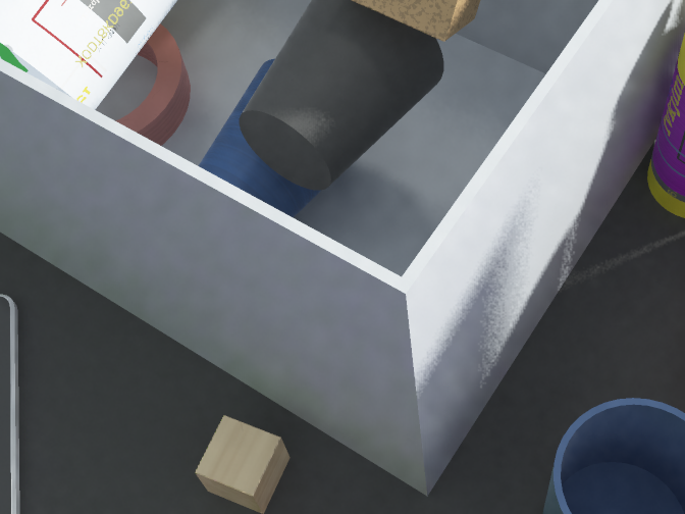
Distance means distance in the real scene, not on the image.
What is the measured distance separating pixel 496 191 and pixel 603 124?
0.124 m

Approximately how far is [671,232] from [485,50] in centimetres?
16.2

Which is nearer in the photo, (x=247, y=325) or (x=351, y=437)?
(x=247, y=325)

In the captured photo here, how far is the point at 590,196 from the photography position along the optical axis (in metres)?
0.528

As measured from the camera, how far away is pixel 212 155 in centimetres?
56.4

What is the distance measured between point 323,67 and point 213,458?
0.192 metres

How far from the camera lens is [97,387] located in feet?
1.891

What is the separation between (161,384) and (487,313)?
203 mm

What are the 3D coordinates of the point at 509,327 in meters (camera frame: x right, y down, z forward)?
(0.079, 0.033, 0.507)

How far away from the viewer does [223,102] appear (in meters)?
0.657

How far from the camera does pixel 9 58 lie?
19.08 inches

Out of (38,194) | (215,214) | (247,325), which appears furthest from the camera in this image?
(38,194)

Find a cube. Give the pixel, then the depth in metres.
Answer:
(243, 464), 0.515 metres

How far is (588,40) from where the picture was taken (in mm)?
385

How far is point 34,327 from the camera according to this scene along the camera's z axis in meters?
0.598

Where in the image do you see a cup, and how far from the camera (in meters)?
[337,90], 0.495 meters

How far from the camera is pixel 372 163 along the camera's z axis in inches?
24.59

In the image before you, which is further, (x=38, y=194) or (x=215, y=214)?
(x=38, y=194)

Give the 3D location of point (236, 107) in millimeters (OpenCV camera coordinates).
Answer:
(-57, -80, 581)
